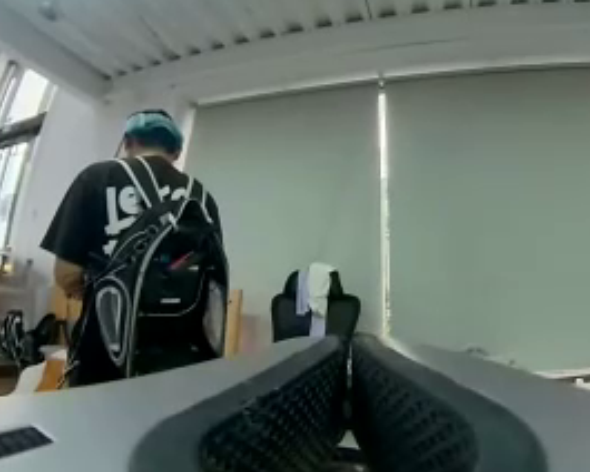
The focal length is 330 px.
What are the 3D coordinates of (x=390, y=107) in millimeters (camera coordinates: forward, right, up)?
(2497, 764, 1023)

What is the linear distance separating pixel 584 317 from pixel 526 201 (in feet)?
3.039

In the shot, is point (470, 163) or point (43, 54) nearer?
point (470, 163)

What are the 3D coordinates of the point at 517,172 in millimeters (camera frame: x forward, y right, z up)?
(2095, 1613, 415)

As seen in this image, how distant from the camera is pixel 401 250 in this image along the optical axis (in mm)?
2380

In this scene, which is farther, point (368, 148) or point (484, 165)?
point (368, 148)

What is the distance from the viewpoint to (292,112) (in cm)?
282.5

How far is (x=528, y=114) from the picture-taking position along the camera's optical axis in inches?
81.58

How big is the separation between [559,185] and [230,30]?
9.708 ft

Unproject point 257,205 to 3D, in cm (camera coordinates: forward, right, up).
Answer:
(285.0, -32.1, 24.7)

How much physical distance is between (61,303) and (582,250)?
4494 millimetres

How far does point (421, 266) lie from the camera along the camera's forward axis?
91.33 inches

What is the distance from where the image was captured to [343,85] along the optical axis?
2669mm

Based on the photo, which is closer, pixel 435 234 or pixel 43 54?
pixel 435 234

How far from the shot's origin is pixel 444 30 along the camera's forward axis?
206.8 cm

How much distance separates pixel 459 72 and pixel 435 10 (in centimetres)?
54.9

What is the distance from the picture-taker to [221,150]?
10.070 feet

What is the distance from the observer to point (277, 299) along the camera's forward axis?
2280 millimetres

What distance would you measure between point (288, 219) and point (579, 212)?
222.1cm

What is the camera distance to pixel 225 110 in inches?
122.76

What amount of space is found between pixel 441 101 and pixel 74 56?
3.698m
